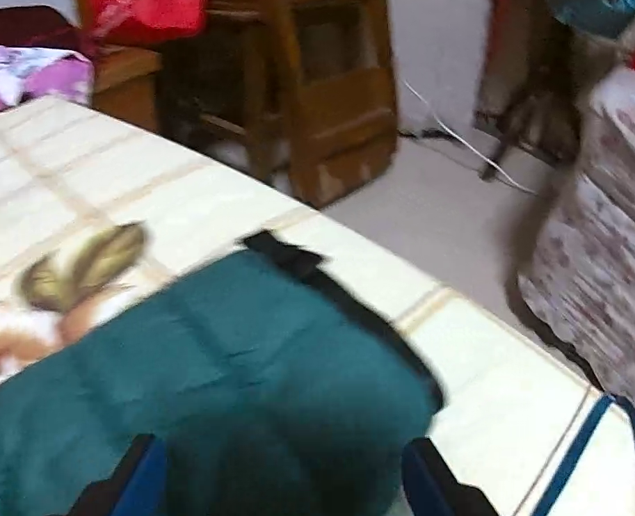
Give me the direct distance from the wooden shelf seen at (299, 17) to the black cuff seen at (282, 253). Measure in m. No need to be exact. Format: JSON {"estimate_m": 0.81}
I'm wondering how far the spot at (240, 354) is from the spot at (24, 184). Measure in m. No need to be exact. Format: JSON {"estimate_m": 0.28}
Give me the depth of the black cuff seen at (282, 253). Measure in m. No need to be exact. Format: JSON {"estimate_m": 0.17}
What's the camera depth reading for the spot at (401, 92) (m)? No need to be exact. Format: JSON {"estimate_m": 1.13}
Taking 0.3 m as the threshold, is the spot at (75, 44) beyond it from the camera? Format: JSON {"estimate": true}
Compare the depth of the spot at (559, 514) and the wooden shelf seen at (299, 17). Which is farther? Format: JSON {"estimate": "wooden shelf seen at (299, 17)"}
